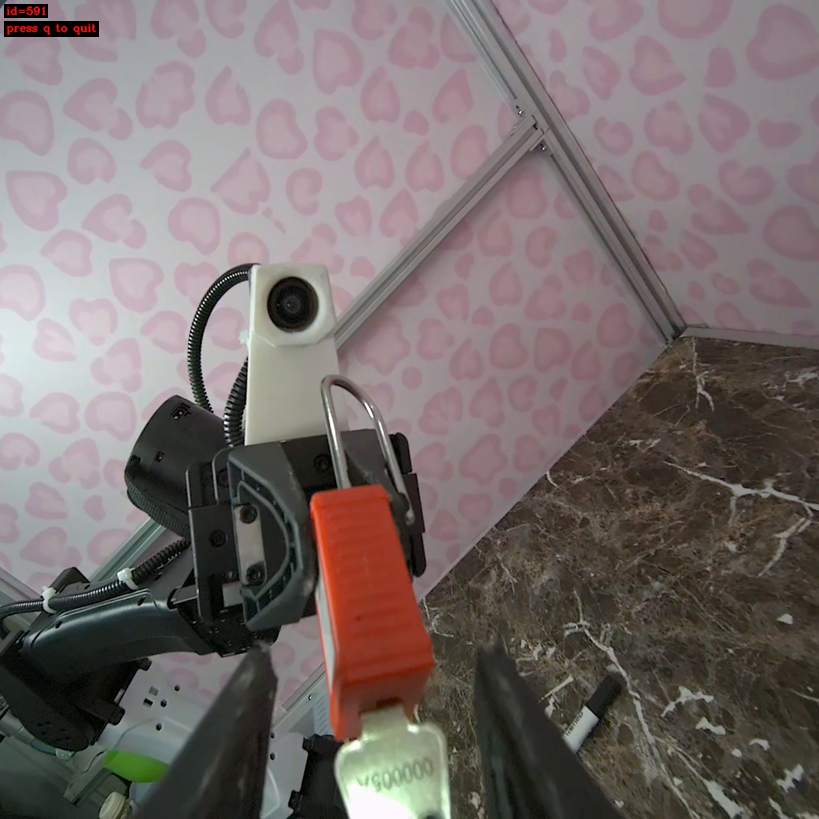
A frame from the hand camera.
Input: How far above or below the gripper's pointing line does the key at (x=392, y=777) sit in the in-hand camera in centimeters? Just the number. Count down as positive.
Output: +2.0
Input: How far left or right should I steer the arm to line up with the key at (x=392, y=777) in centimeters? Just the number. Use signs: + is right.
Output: +0.6
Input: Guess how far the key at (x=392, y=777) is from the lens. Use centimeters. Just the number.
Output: 9.6
